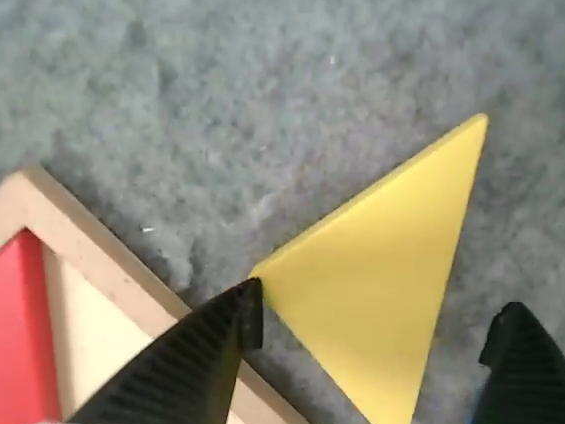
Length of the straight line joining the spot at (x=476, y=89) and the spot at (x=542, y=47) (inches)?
0.7 inches

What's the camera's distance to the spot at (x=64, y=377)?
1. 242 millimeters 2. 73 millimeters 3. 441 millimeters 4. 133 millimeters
4. 133 millimeters

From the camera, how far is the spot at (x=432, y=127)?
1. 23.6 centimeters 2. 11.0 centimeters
2. 11.0 centimeters

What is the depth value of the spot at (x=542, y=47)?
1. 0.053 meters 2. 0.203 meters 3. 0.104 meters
3. 0.104 meters

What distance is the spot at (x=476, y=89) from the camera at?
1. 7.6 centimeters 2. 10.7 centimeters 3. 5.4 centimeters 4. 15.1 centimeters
2. 10.7 centimeters

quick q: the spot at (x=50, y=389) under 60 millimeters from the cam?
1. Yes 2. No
2. No

